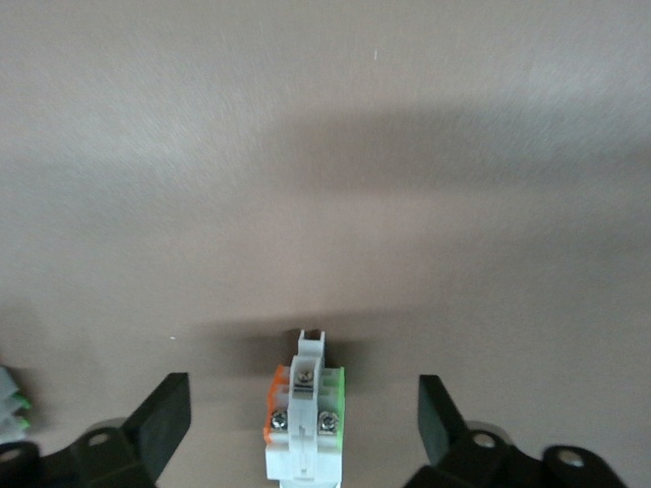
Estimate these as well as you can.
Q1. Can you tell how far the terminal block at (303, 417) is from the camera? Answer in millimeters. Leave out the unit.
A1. 147

